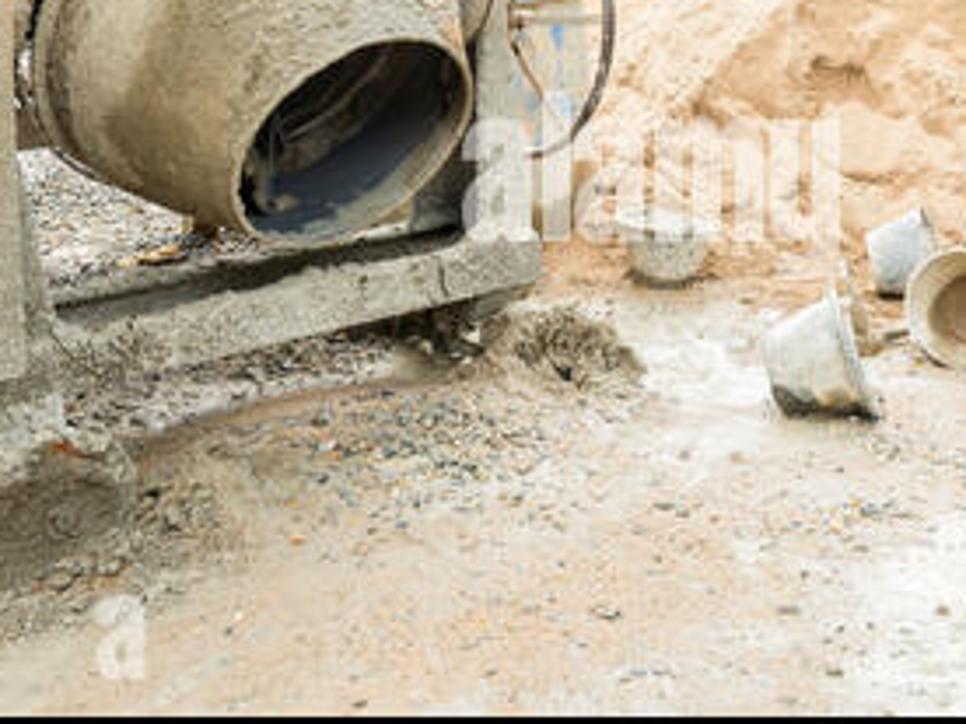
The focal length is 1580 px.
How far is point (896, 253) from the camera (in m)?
5.76
